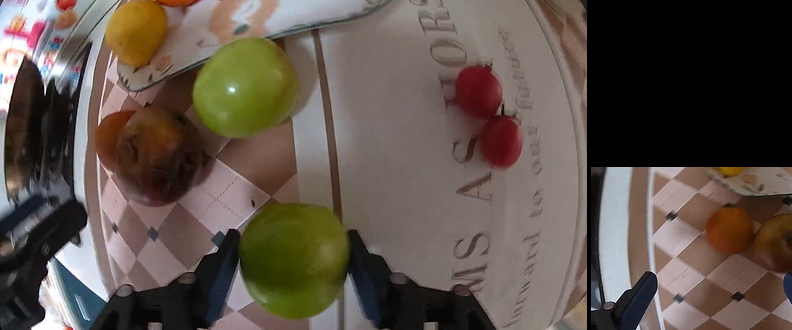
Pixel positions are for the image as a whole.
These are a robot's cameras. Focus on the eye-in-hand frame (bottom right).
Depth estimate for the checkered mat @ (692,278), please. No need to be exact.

The depth is 8 inches.

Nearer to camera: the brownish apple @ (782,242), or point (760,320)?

The brownish apple @ (782,242) is closer.

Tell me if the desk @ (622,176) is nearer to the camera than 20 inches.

yes

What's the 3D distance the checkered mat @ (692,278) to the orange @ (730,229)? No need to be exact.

About 4 inches apart.

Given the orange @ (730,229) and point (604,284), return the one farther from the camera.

Point (604,284) is further away.

